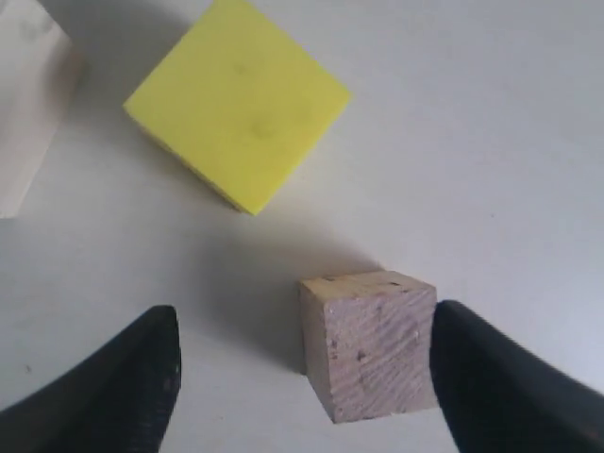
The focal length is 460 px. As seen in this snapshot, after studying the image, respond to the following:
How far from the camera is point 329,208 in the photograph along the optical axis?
9.32 inches

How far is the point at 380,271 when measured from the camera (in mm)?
241

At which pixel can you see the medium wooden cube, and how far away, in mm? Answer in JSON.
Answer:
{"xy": [374, 353], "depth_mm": 187}

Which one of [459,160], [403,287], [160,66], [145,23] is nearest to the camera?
[160,66]

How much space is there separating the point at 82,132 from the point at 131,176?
0.03 metres

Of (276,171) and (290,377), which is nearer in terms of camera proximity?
(276,171)

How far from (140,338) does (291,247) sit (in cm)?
13.9

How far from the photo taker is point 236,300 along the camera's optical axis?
0.745 ft

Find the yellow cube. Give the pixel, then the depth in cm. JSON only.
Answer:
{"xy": [235, 99], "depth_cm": 16.9}

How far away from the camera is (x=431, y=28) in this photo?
0.25 m

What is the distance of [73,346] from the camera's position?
212 millimetres

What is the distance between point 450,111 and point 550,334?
136 mm

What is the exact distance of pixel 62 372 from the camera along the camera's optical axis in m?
0.21

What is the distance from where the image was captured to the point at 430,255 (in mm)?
247

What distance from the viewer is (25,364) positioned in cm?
20.8

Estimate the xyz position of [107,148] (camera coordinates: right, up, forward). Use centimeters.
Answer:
(-8.9, 2.7, 21.5)

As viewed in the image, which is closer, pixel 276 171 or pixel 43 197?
pixel 276 171

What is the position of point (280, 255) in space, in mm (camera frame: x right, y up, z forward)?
(-10, -24, 232)

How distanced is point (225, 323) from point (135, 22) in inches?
5.84
